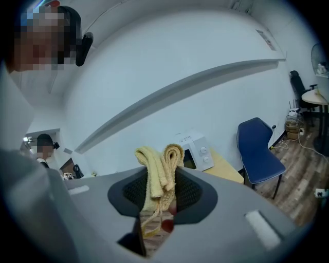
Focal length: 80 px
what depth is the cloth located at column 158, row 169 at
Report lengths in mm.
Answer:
86 mm
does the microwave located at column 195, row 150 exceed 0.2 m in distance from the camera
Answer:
Yes
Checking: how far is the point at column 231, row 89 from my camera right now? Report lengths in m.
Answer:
0.721 m
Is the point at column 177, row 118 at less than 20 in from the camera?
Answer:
No
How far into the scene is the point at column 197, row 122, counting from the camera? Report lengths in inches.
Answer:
33.4 in
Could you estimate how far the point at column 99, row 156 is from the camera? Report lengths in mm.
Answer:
1206 mm
